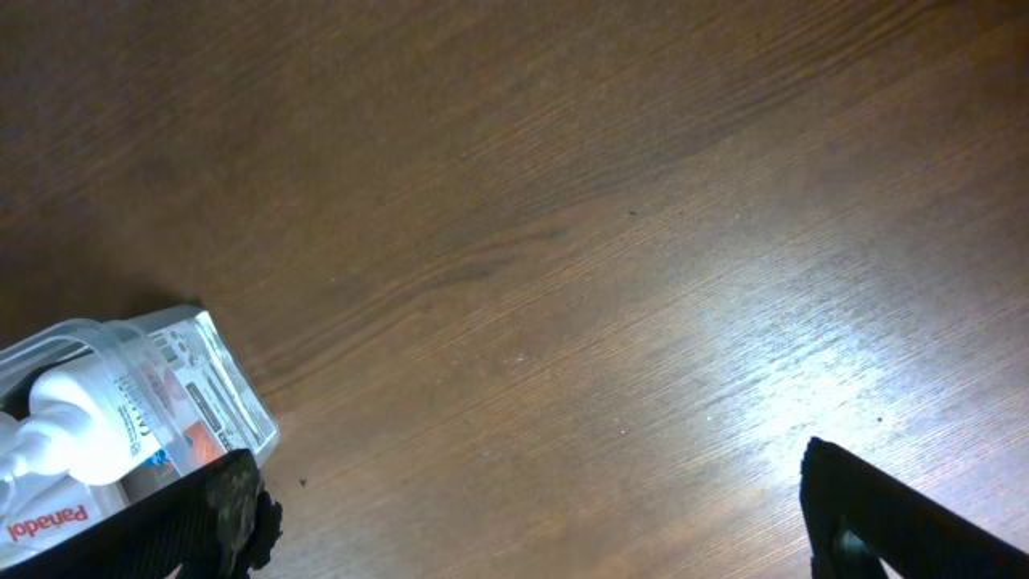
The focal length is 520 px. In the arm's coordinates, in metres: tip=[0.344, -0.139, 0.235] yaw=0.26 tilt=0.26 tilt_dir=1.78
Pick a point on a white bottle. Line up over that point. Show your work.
White bottle: at (84, 436)
Going straight down, the gripper lands at: (507, 280)
Gap right in the image ≈ -0.200 m
Gap up in the image ≈ -0.061 m
Image right, in the arm's axes = (cos(yaw), sin(yaw)) = (cos(0.26), sin(0.26)) = (0.966, 0.257)
Image up, in the arm's axes = (-sin(yaw), cos(yaw)) = (-0.257, 0.966)
Move = gap right × image right + gap up × image up = -0.200 × (0.966, 0.257) + (-0.061) × (-0.257, 0.966) = (-0.178, -0.110) m
Target = tip + move = (0.344, -0.139) + (-0.178, -0.110) = (0.166, -0.249) m
Length of the move = √((-0.178)² + (-0.110)²) = 0.209 m
Lined up before the move (within 0.02 m)? 0.209 ≥ 0.02, so no
